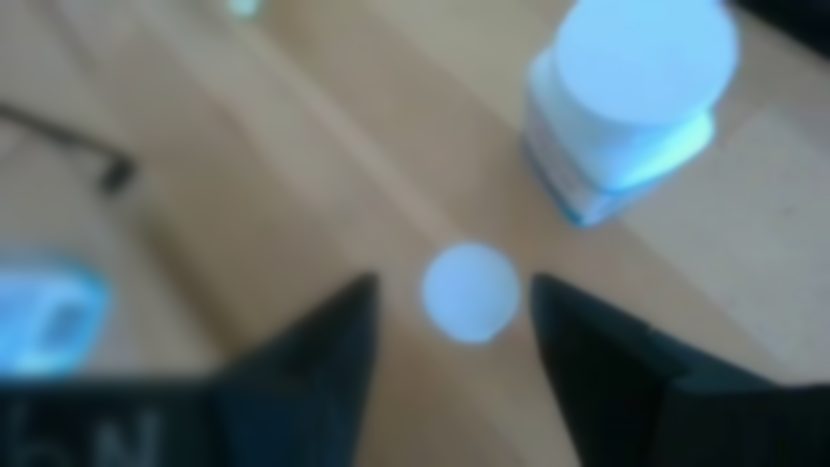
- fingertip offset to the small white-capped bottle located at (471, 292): right by 0.5 cm, up by 0.0 cm and forward by 0.5 cm
